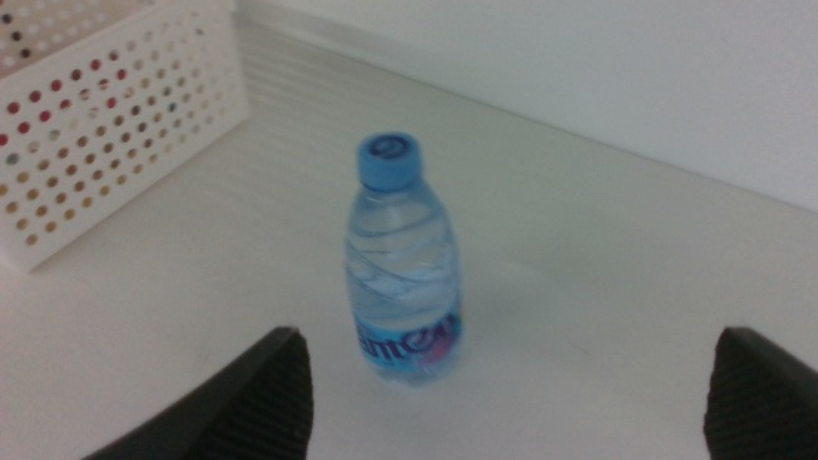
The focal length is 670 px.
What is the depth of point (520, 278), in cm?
48.1
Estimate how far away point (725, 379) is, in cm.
11.0
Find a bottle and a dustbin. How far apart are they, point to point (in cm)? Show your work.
Bottle: pixel (404, 266), depth ~ 34.5 cm
Dustbin: pixel (104, 74), depth ~ 48.6 cm
Offset in the image plane ~ 26.1 cm
Depth offset = 48.6 - 34.5 = 14.1 cm
Straight-line distance = sqrt(offset in the image plane**2 + depth offset**2) = sqrt(26.1**2 + 14.1**2) = 29.7 cm
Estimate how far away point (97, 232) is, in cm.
53.7
